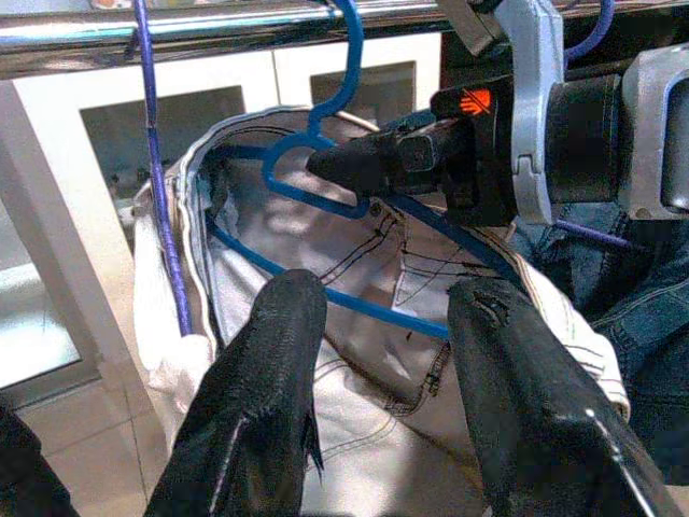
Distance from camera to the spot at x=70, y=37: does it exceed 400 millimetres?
No.

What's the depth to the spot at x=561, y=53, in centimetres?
16.6

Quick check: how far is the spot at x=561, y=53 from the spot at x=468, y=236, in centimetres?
8.6

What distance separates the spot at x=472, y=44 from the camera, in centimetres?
17.4

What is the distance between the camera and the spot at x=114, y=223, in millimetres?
681

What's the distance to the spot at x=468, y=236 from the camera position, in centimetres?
21.5

